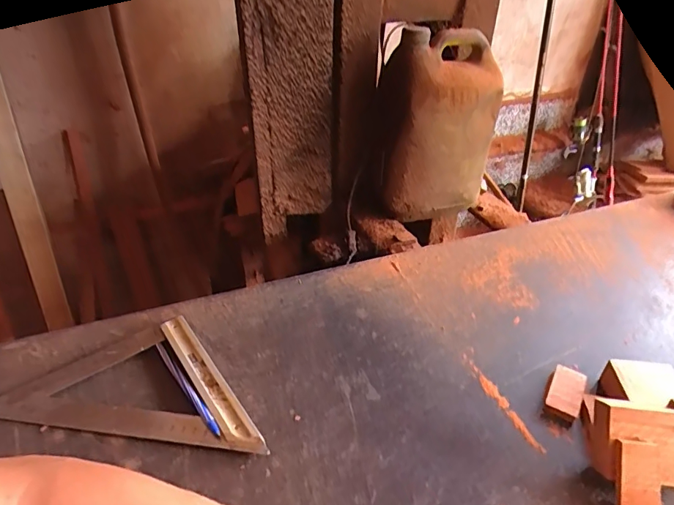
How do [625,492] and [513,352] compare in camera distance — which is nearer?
[625,492]

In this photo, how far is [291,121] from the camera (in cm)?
70.7

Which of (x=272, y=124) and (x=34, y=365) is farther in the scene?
(x=272, y=124)

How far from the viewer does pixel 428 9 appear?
72.0 cm

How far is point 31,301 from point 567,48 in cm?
189.5

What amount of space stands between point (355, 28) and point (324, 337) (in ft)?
1.60

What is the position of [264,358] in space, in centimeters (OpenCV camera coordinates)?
(-7.2, 10.6, 45.6)

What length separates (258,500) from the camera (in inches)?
13.57

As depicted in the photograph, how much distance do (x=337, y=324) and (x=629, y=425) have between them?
0.27 m

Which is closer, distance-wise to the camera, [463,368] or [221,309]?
[463,368]

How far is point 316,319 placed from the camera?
50.8 cm

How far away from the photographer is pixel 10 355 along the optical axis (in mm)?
445

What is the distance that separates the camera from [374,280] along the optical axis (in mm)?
564

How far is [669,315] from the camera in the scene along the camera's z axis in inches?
20.36

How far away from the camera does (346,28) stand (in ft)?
2.26

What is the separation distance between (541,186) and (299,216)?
1342 millimetres

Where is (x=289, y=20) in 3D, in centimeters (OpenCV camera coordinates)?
(-6.8, -33.1, 65.0)

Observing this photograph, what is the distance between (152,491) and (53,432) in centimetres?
15.3

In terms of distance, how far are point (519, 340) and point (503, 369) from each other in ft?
0.16

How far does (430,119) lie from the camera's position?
0.68 metres

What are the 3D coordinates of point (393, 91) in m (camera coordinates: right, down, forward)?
(0.090, -0.260, 0.735)

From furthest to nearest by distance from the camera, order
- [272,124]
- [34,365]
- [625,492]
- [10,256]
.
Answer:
[10,256]
[272,124]
[34,365]
[625,492]

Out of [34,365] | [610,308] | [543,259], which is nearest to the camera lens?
[34,365]
